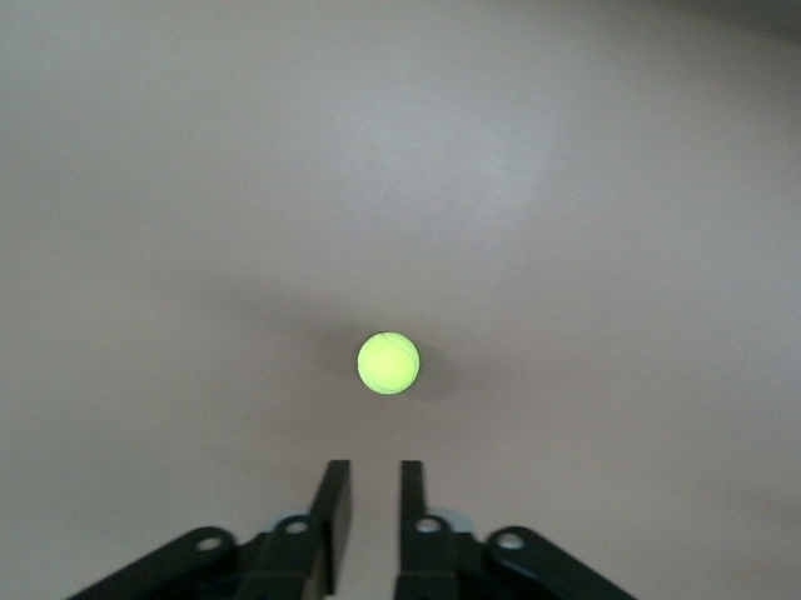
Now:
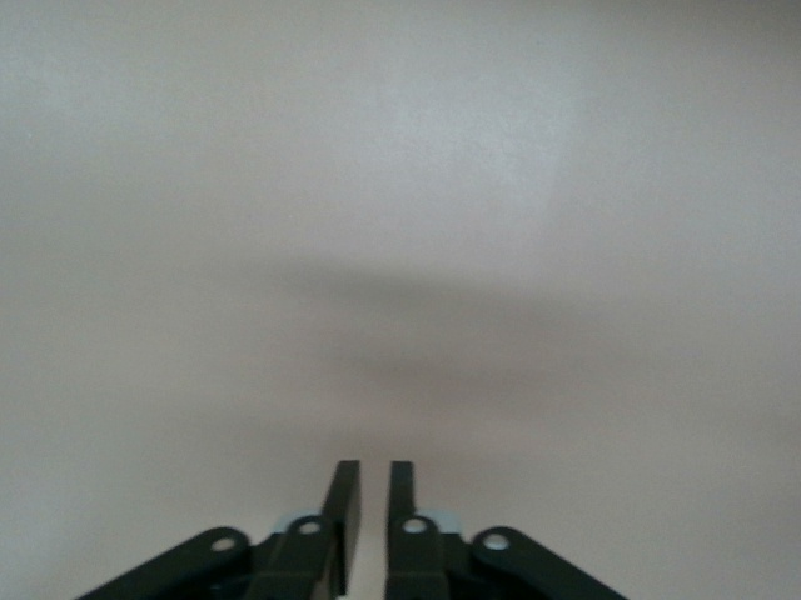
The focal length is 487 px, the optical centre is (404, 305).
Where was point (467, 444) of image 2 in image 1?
[413, 425]
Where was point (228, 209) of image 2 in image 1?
[206, 157]
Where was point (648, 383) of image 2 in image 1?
[590, 381]
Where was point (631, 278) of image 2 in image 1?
[585, 279]
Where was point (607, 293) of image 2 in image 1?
[563, 291]
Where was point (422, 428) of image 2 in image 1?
[371, 404]
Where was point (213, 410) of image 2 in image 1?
[156, 364]
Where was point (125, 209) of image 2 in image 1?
[96, 141]
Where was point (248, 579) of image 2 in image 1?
on the gripper
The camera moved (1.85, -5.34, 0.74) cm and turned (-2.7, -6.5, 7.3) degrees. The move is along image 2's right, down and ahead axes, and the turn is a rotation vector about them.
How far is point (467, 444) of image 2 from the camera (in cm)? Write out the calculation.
Same point in image 1: (413, 425)
Lens distortion: small
Corrected for the turn = (413, 425) rotated by (2.7, 6.5, -7.3) degrees = (482, 396)
Disparity in y = 396 − 444 = -48 px
Pixels from centre = 396 − 305 = 91 px
Depth = (focal length × move down − pixels from centre × move ahead) ÷ disparity = (487 × (-5.34) − 91 × 0.74) ÷ (-48) = (-2600.58 − 67.34) ÷ (-48) = -2667.92 ÷ (-48) = 55.6 cm
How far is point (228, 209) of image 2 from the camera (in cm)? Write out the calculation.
Same point in image 1: (206, 157)
Lens distortion: small
Corrected for the turn = (206, 157) rotated by (2.7, 6.5, -7.3) degrees = (248, 161)
Disparity in y = 161 − 209 = -48 px
Pixels from centre = 161 − 305 = -144 px
Depth = (focal length × move down − pixels from centre × move ahead) ÷ disparity = (487 × (-5.34) − (-144) × 0.74) ÷ (-48) = (-2600.58 − (-106.56)) ÷ (-48) = -2494.02 ÷ (-48) = 52.0 cm
